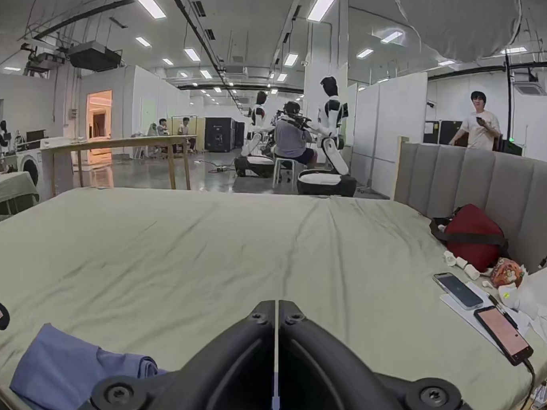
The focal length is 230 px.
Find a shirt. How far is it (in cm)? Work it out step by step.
Location: (290, 140)
Endpoints: (275, 134), (304, 149)
Size in pixels = sqrt((304 - 275)^2 + (149 - 134)^2) = 33 px
True size ≈ 45.8 cm
Depth = focal length * true size / size in pixels = 230 * 45.8 / 33 = 319.2 cm
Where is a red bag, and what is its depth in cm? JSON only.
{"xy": [471, 236], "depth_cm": 50.8}
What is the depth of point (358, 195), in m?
3.181
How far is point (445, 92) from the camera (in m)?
5.656
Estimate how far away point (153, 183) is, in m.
3.469
